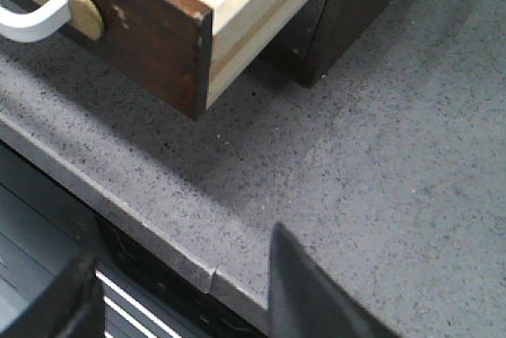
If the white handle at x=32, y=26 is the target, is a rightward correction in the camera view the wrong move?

yes

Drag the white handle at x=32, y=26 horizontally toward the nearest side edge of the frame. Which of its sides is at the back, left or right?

right

